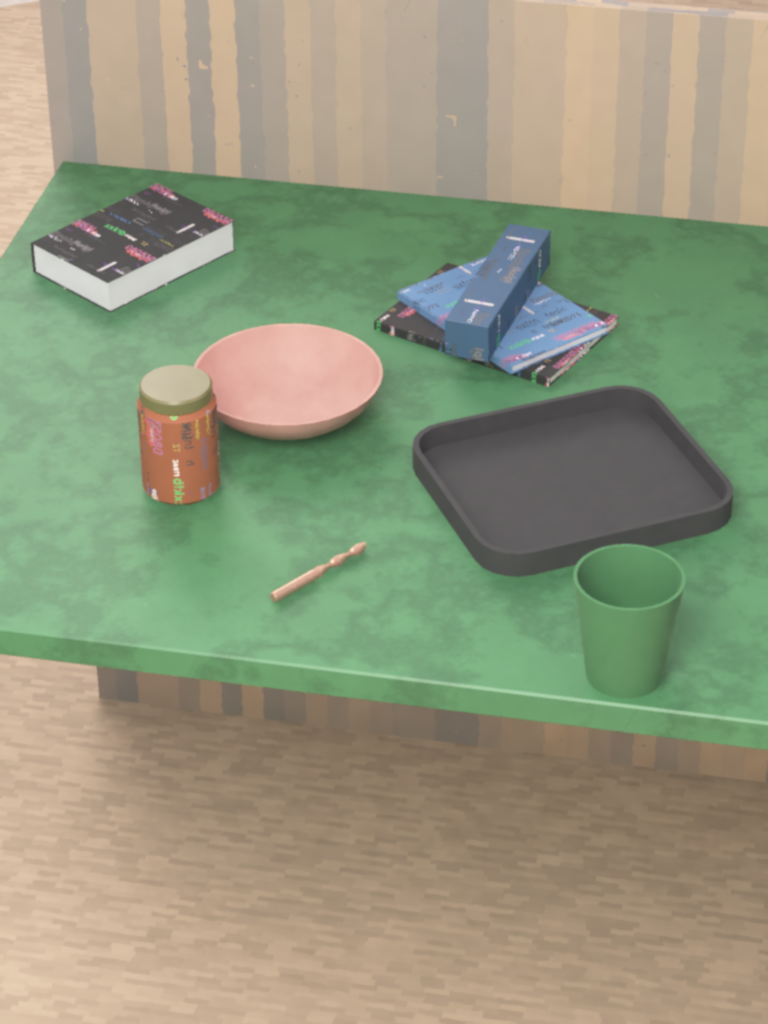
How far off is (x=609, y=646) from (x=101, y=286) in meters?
0.80

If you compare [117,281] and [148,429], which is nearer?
[148,429]

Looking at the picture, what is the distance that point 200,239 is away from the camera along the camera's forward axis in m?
2.89

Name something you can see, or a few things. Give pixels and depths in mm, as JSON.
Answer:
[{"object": "tray", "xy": [570, 479], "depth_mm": 2570}]

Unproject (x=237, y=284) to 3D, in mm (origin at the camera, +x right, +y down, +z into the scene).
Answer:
(-151, -234, 2873)

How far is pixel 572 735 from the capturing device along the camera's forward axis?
3.41 m

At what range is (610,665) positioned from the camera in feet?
7.51

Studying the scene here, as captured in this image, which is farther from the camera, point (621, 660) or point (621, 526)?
point (621, 526)

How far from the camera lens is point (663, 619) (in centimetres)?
226.0

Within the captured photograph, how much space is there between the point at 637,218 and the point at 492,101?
0.20 metres

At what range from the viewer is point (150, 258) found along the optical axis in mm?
2848

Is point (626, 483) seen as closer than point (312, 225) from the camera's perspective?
Yes

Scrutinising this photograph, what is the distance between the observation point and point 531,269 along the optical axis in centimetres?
279.6

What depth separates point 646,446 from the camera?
8.577 feet

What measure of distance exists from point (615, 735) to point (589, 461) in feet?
2.86

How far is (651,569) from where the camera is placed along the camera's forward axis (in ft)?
7.60

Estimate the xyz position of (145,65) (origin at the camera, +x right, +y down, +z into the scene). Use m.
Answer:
(-0.257, -0.482, 3.009)

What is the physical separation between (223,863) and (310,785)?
0.17 meters
